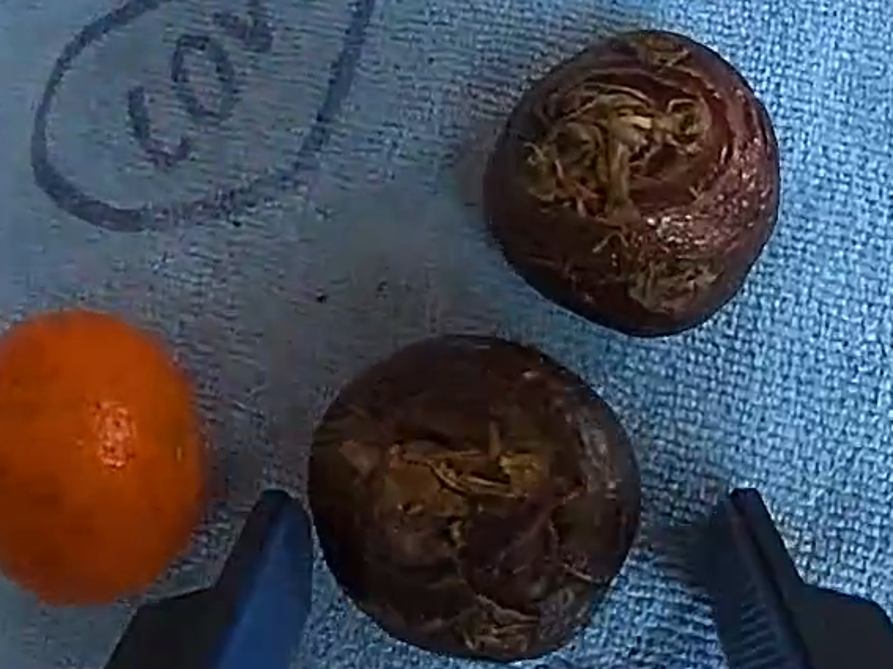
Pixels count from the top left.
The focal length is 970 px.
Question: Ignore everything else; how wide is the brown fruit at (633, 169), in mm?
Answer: 37mm.

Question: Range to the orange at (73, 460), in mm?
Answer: 110mm.

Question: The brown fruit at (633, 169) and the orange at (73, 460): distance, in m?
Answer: 0.078m.

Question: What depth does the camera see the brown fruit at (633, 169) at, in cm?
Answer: 11.8cm.

